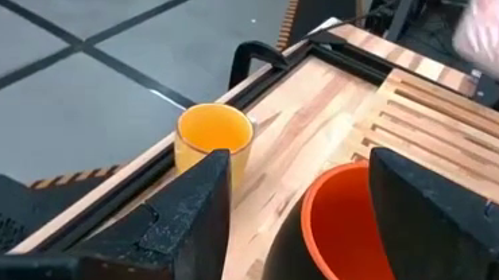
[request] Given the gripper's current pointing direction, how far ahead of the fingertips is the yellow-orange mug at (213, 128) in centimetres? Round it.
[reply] 38 centimeters.
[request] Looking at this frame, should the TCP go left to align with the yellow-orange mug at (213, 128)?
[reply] Yes.
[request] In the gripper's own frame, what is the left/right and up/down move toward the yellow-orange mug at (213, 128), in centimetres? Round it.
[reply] Left: 7 centimeters / down: 17 centimeters.
